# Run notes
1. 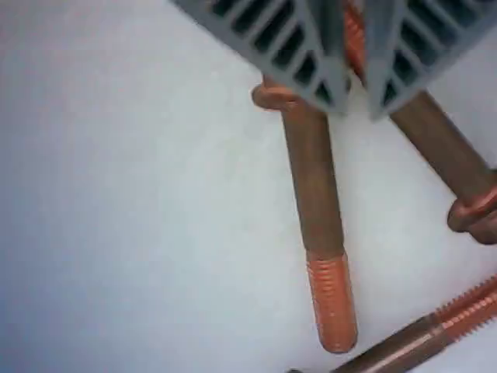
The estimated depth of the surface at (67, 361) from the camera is 5 inches.
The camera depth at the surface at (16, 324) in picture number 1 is 6 inches.
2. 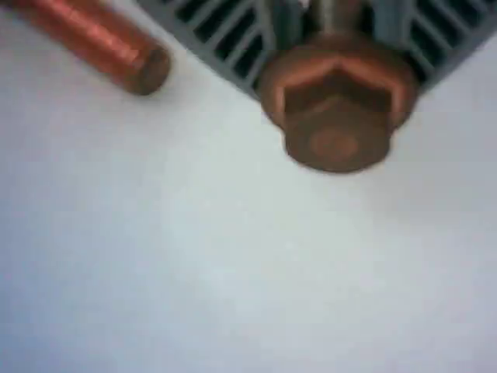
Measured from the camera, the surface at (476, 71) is 4 inches away.
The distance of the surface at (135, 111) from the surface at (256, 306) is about 4 inches.
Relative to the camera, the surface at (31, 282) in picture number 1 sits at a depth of 6 inches.
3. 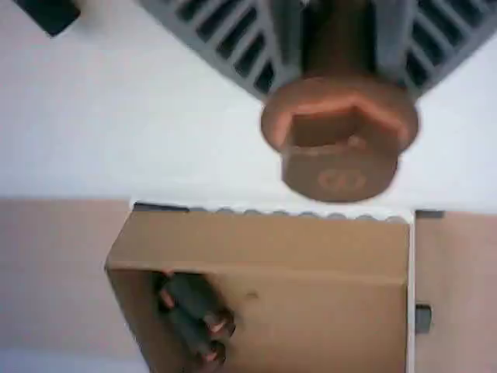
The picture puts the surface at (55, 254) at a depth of 12 inches.
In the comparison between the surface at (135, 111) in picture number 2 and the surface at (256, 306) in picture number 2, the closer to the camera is the surface at (135, 111) in picture number 2.
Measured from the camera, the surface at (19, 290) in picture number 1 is 6 inches away.
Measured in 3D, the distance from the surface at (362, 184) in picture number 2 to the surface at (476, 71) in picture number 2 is 2 inches.
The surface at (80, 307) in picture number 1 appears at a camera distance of 6 inches.
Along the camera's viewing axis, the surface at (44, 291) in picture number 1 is 6 inches out.
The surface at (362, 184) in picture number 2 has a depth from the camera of 5 inches.
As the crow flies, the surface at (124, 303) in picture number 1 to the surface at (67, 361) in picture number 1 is 1 inch.
